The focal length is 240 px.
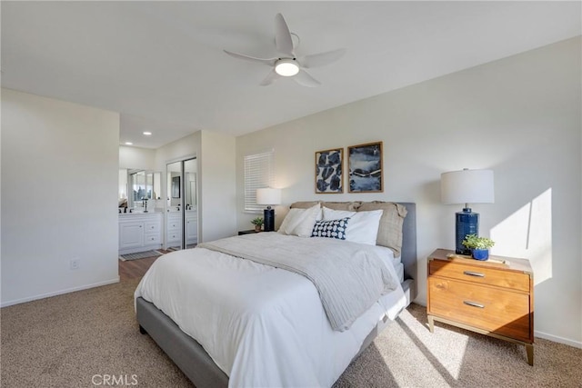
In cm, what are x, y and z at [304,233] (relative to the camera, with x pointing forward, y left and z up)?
(285, -15, -46)

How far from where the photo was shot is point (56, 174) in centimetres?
311

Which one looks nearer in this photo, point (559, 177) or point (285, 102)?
point (559, 177)

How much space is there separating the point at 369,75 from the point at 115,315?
3636mm

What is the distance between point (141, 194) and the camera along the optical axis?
19.5ft

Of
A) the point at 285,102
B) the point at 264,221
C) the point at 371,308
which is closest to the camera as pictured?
the point at 371,308

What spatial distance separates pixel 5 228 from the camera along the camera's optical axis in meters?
2.80

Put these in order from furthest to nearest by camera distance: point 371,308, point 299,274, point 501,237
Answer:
point 501,237, point 371,308, point 299,274

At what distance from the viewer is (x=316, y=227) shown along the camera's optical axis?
278 cm

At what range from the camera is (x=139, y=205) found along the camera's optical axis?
5934 mm

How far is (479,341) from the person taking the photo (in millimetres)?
2020

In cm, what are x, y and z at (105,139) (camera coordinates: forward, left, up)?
(349, 265, 78)

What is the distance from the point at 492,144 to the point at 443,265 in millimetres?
1260

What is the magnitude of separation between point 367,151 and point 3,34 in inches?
138

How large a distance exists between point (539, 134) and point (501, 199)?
619 millimetres

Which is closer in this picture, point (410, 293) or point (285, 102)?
point (410, 293)

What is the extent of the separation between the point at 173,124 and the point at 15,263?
2.69m

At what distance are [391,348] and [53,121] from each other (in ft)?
14.9

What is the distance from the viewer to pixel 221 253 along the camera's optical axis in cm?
216

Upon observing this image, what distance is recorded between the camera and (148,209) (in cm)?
600

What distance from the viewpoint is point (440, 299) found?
2.12 m

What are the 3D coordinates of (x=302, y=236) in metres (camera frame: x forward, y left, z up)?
(2.80, -0.13, -0.49)

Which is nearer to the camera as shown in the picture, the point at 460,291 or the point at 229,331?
the point at 229,331
